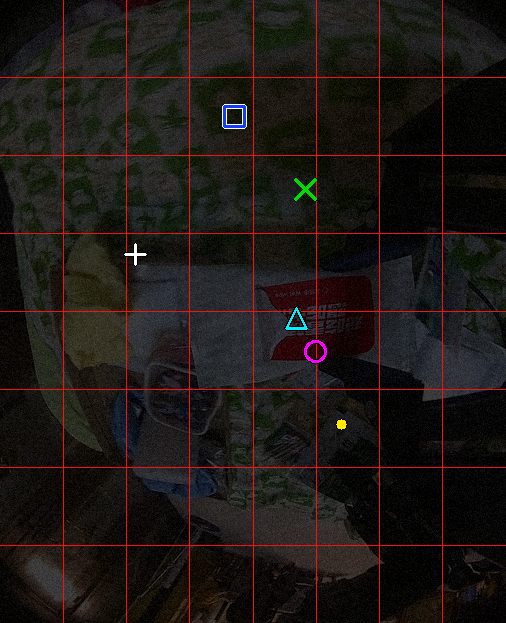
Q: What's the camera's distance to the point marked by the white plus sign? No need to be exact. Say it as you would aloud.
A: Eight inches
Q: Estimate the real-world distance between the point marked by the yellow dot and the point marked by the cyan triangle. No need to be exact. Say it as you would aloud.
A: Four inches
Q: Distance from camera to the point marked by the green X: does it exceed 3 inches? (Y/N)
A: Y
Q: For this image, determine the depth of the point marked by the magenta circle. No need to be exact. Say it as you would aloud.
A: Five inches
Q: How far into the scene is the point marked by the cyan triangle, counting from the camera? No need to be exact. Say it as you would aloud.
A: Five inches
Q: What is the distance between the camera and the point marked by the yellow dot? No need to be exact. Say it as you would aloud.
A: Six inches
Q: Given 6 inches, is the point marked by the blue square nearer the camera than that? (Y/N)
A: Y
